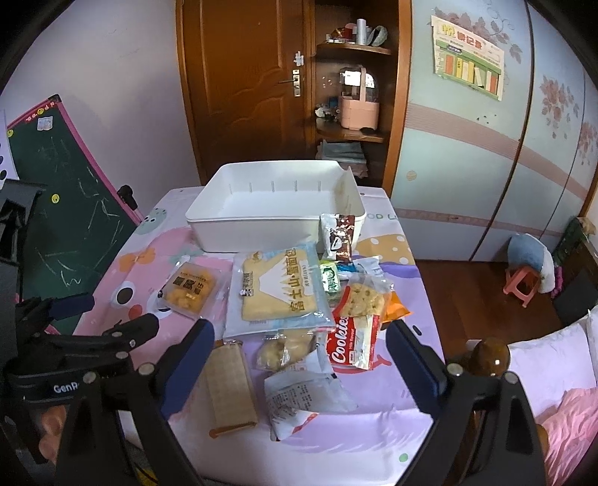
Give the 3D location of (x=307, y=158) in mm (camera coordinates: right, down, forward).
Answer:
(55, -699, 1511)

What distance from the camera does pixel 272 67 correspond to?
1056mm

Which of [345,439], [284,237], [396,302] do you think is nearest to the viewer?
[345,439]

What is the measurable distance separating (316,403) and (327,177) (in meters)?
0.49

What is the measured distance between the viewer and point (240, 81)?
1122 millimetres

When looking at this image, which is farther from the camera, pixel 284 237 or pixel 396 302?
pixel 284 237

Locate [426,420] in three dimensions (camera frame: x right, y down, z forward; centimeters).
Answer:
(16.1, 20.7, 20.2)

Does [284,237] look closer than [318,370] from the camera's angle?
No

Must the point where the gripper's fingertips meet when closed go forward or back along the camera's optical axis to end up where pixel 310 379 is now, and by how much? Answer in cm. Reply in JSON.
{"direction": "forward", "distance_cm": 7.6}

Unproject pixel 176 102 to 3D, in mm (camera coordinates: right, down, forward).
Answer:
(-828, -1037, 1100)

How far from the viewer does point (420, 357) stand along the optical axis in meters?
0.08

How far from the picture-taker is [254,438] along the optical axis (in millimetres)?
201

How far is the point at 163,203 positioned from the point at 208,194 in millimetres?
245

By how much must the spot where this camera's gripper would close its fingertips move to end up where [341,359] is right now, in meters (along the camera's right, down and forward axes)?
(0.048, 0.085, 0.121)

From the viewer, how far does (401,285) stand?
1.174ft

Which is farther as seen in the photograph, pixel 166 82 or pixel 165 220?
pixel 166 82

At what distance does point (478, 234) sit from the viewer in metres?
1.10

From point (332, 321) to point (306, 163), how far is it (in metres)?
0.40

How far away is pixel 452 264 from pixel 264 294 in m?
1.46

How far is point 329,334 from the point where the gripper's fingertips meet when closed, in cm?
15.9

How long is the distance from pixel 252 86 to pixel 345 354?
5.122 ft

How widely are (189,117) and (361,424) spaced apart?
182.1 centimetres

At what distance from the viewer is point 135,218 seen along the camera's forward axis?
0.66m

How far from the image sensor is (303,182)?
1.819 ft

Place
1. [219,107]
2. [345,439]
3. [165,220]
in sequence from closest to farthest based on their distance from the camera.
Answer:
[345,439] < [165,220] < [219,107]

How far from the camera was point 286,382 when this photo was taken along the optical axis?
206 millimetres

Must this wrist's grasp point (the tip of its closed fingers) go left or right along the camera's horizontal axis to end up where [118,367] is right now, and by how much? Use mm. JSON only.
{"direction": "left", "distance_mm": 92}
